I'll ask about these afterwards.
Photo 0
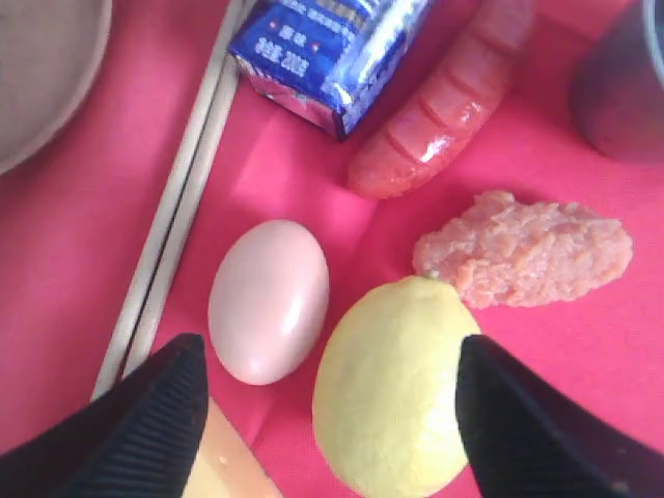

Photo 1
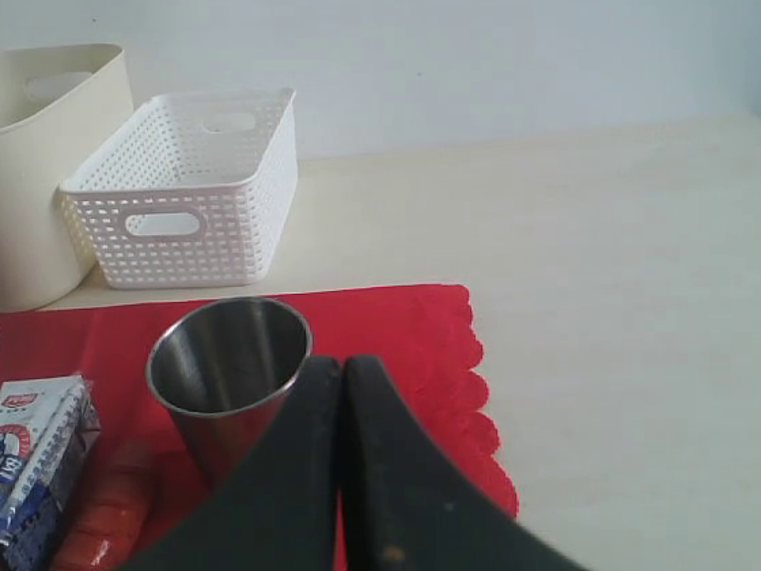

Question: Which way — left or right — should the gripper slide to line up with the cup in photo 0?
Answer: right

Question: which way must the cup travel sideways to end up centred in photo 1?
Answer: right

